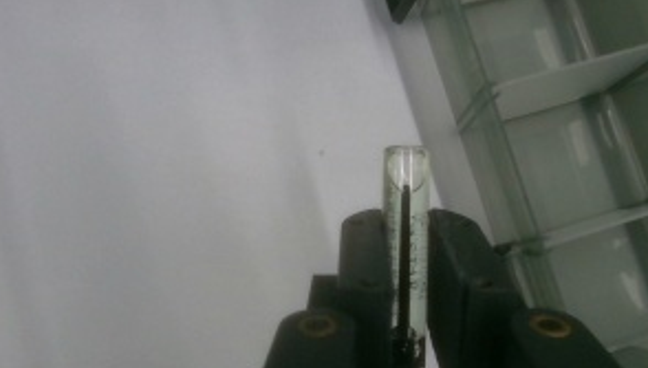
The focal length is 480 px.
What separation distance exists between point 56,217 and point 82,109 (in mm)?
41

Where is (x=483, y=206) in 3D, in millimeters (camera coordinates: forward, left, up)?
(173, -59, -8)

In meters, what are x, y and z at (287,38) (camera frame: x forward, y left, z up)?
(0.191, 0.014, 0.056)

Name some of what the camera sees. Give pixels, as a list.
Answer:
- small clear tube (404, 234)

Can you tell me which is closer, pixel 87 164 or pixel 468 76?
pixel 468 76

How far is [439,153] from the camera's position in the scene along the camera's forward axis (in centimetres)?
18.2

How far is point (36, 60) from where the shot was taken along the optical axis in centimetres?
19.1

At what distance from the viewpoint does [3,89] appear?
190 mm

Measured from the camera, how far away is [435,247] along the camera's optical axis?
88 millimetres

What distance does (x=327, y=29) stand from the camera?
192mm

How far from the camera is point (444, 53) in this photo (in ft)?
0.571

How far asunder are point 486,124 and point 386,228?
76 mm

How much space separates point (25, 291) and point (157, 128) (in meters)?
0.075

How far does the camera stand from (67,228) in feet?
0.592

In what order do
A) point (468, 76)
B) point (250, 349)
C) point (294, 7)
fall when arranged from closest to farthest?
point (468, 76)
point (250, 349)
point (294, 7)

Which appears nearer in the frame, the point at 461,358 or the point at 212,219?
the point at 461,358

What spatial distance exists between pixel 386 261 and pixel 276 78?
12.5 centimetres

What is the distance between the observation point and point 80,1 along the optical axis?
0.195 meters
